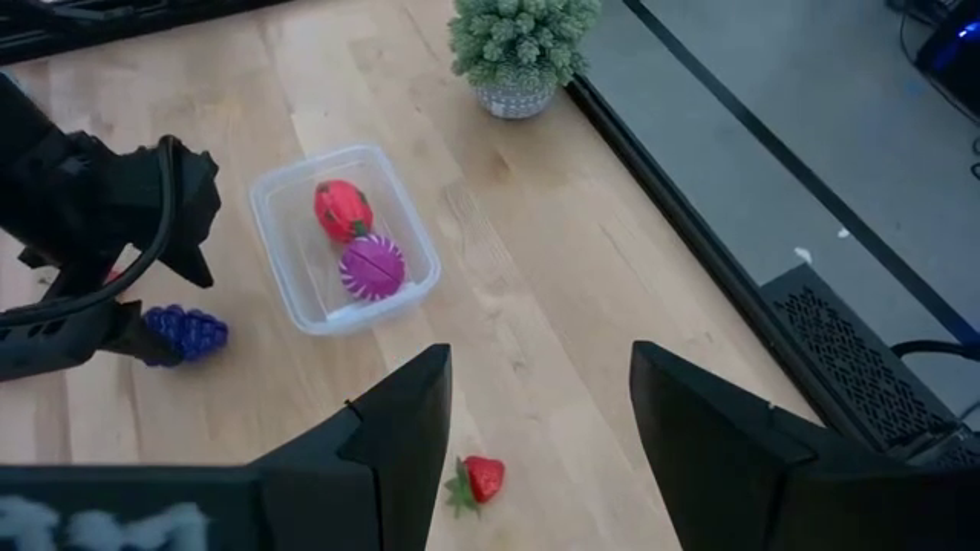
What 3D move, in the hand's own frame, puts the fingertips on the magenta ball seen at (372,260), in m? left 0.108m, then down 0.071m, then forward 0.284m
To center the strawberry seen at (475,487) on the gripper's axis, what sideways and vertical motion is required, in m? left 0.023m, then down 0.201m
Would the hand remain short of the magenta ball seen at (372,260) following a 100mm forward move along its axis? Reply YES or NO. YES
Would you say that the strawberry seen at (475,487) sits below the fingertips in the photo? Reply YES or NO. YES
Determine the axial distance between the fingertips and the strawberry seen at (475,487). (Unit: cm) 17.6cm
